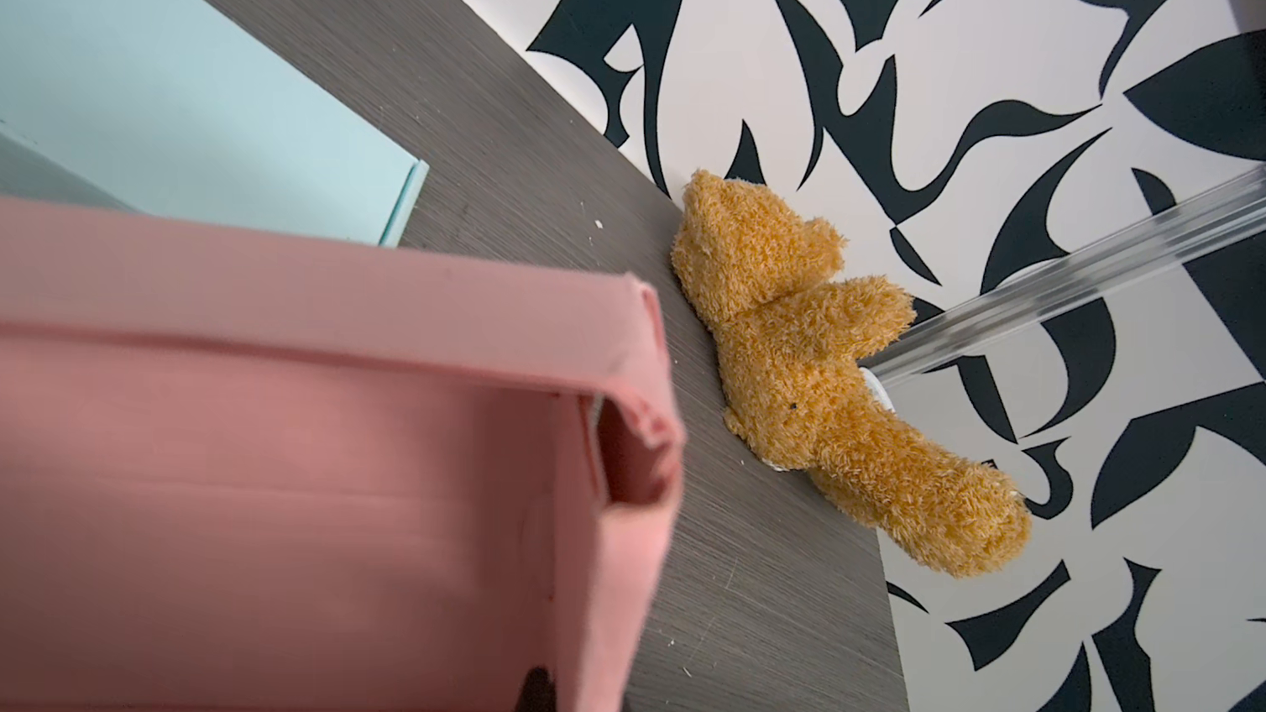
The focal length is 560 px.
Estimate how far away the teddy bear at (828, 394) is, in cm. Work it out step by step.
True size ~ 14.7 cm
Edges: (766, 463), (911, 304)
Apparent size = sqrt((911 - 766)**2 + (463 - 304)**2) = 215 px
Distance from the camera = focal length * true size / apparent size = 560 * 14.7 / 215 = 38.3 cm
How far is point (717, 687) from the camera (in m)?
0.335
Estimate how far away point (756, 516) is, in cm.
43.1
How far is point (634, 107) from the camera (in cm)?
52.8
